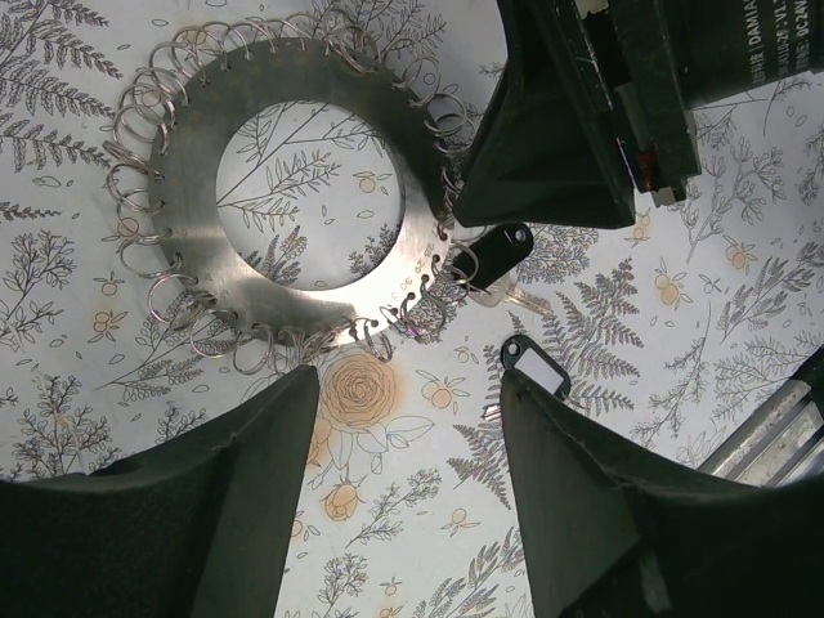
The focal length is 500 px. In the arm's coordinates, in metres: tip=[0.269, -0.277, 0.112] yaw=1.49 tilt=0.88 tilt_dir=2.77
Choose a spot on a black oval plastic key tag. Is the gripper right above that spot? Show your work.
Black oval plastic key tag: pixel (507, 243)
Where the gripper would land: (339, 346)
Gap right in the picture ~ 0.088 m
Gap up in the picture ~ 0.051 m
Picture right, in the arm's axes = (cos(yaw), sin(yaw)) = (cos(1.49), sin(1.49)) = (0.081, 0.997)
Picture up, in the arm's axes = (-sin(yaw), cos(yaw)) = (-0.997, 0.081)
Move = gap right * picture right + gap up * picture up = 0.088 * (0.081, 0.997) + 0.051 * (-0.997, 0.081) = (-0.044, 0.092) m
New position = tip + move = (0.269, -0.277) + (-0.044, 0.092) = (0.225, -0.185) m
Length of the move = sqrt((-0.044)**2 + 0.092**2) = 0.102 m
Lined up (within 0.02 m)? 0.102 >= 0.02, so no
